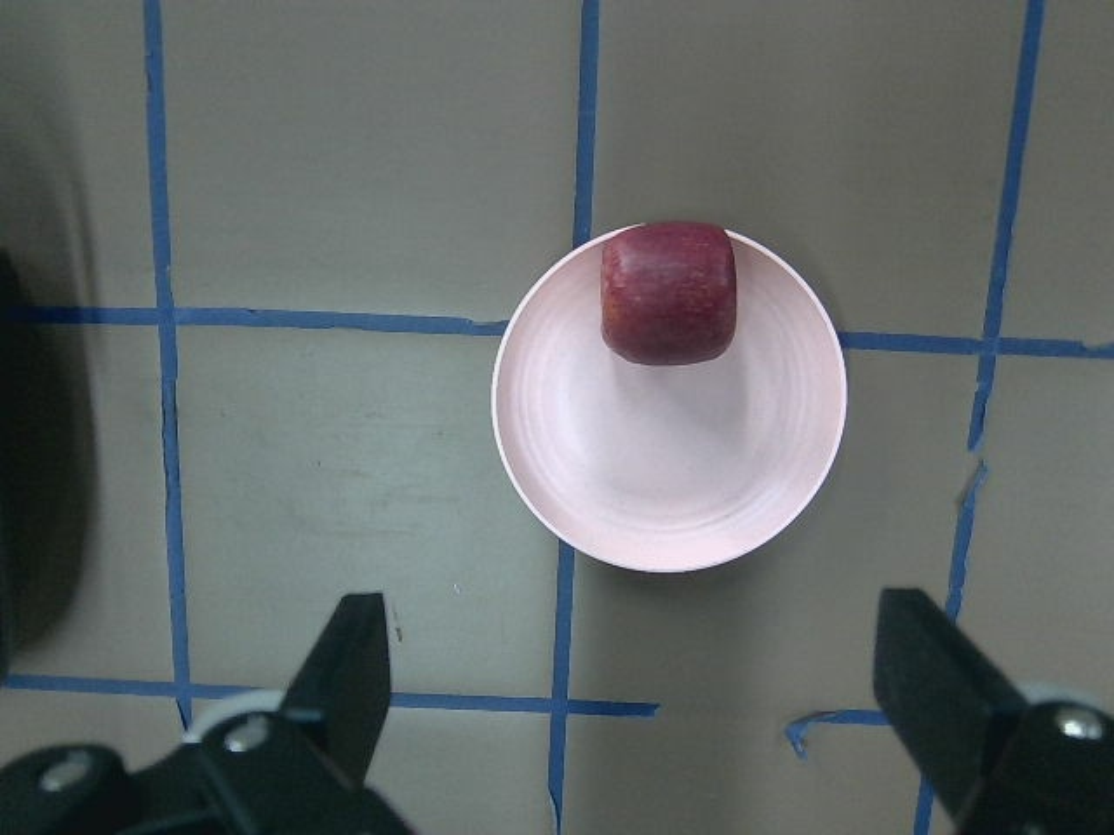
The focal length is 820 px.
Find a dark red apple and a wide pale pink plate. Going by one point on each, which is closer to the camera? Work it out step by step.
Dark red apple: pixel (667, 277), depth ~ 38.5 cm
Wide pale pink plate: pixel (664, 468), depth ~ 47.8 cm
Compare the depths: 38.5 < 47.8
Closer: dark red apple
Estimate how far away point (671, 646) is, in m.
0.508
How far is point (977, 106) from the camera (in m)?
0.448
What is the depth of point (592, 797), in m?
0.528
